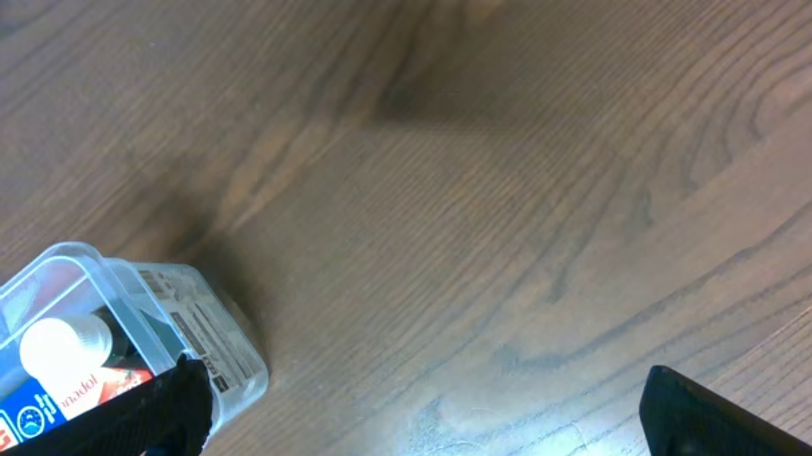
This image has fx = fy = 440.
the bottle cap sideways correction (inches; use signs: + is right): -6.5
the container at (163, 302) horizontal side vs hand: left
fingers to the container forward along the approach axis (inches): 5.4
